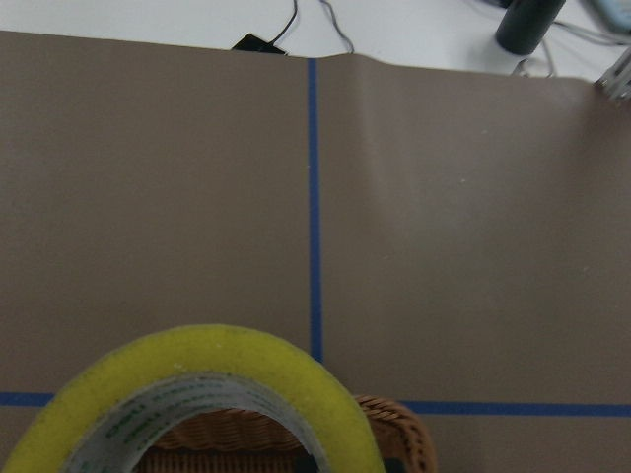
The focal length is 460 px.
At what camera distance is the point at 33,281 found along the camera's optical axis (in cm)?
39.4

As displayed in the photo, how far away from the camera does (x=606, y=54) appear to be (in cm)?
75.5

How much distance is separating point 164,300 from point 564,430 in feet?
1.174

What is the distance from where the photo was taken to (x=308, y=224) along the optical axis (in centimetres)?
44.3

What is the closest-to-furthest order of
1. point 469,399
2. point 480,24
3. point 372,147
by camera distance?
1. point 469,399
2. point 372,147
3. point 480,24

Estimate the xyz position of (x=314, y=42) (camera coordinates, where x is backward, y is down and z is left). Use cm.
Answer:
(-69.5, -29.8, 0.2)

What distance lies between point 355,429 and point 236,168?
359 mm

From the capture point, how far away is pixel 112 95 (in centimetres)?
48.7

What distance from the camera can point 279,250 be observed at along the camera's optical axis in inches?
16.87

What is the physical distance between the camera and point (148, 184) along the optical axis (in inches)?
17.51

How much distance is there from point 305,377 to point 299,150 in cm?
36.0

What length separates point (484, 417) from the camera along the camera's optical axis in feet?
1.253

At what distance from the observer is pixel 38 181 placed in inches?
17.12

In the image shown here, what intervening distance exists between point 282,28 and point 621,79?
447 millimetres

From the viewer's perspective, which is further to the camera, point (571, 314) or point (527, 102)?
point (527, 102)

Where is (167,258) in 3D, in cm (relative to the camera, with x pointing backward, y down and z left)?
(-41.5, 1.8, 13.4)

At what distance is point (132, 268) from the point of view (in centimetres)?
40.8

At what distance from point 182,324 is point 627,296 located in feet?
1.378

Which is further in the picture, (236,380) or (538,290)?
(538,290)

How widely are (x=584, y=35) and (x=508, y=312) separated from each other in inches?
23.94

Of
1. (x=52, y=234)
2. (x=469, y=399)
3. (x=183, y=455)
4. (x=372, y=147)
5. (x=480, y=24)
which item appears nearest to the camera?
(x=183, y=455)

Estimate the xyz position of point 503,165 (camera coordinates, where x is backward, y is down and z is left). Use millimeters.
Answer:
(-498, -80, -204)

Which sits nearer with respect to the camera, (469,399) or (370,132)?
(469,399)
